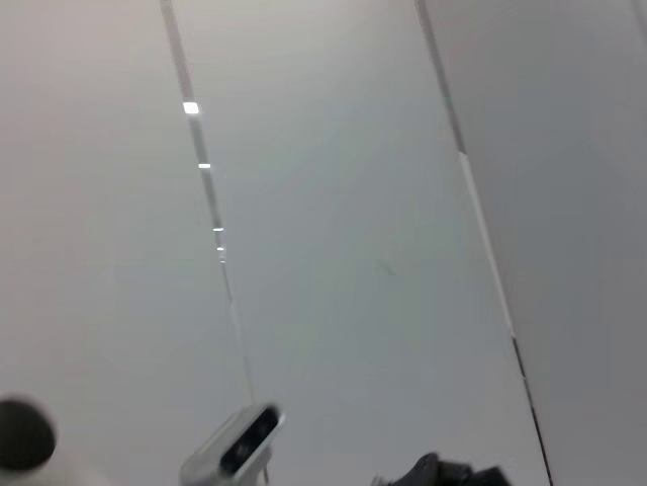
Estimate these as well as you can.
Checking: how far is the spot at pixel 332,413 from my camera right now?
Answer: ~33.9 inches
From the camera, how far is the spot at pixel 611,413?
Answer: ~31.9 inches
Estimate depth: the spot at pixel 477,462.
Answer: ~35.1 inches
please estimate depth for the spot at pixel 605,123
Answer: ~30.9 inches
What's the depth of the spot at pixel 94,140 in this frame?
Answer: ~33.7 inches
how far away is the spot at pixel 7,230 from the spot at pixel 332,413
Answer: ~19.7 inches
